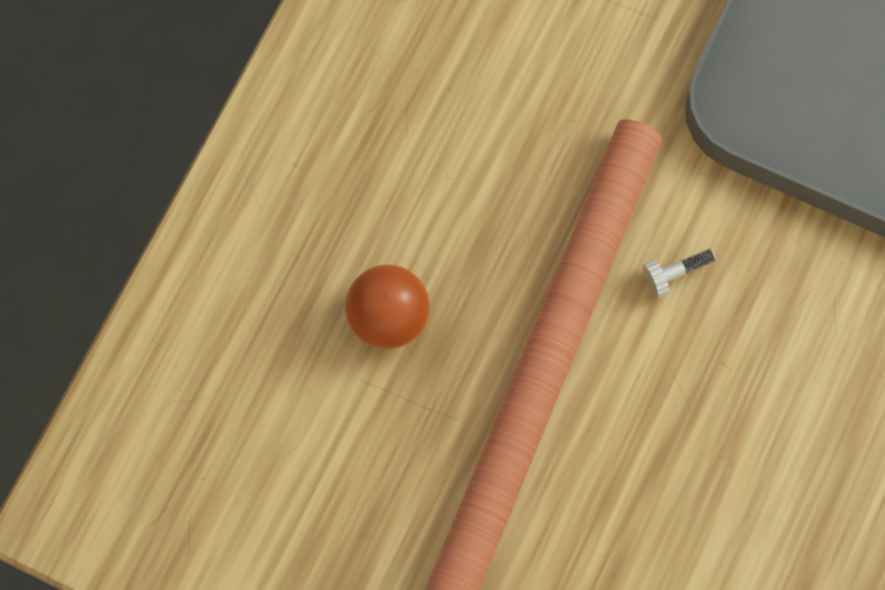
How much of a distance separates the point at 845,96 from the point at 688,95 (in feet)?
0.282

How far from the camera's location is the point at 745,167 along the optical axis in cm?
104.0

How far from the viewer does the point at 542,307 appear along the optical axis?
1.013 m

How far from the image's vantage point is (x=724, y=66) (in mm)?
1065

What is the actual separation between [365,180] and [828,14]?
0.264 metres

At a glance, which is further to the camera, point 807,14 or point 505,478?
point 807,14

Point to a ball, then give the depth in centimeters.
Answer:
(387, 306), 98.6 centimeters

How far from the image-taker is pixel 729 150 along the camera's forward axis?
1.033 metres

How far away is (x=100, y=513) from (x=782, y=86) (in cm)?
41.8

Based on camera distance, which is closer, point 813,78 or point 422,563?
point 422,563

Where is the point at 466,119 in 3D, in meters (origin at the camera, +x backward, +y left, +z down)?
(-1.059, -0.013, -0.093)

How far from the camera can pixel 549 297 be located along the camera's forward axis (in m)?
1.011

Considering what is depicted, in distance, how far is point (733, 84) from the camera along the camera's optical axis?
1.062 metres

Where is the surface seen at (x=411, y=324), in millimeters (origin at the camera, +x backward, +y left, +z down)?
(-992, 15, 14)

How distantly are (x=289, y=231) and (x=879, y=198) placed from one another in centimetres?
30.9

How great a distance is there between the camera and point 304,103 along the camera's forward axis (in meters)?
1.061

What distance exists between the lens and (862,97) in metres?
1.061
